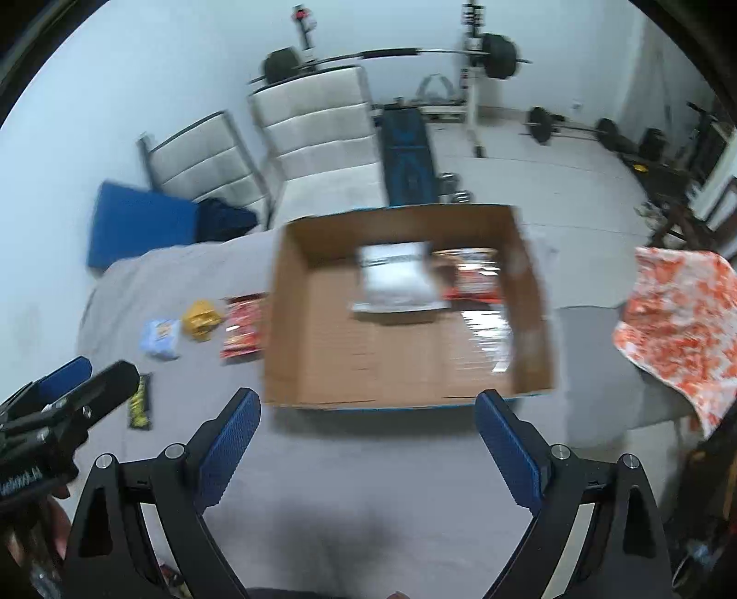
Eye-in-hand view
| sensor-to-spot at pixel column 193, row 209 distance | 91.5 centimetres |
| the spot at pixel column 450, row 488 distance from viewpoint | 32.6 centimetres |
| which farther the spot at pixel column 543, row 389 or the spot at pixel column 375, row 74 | The spot at pixel column 375, row 74 |
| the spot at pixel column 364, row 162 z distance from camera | 101.8 centimetres |
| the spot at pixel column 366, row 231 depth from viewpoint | 41.8 centimetres |
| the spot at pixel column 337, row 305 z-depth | 45.3 centimetres |
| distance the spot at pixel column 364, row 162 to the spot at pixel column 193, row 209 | 70.5 centimetres |
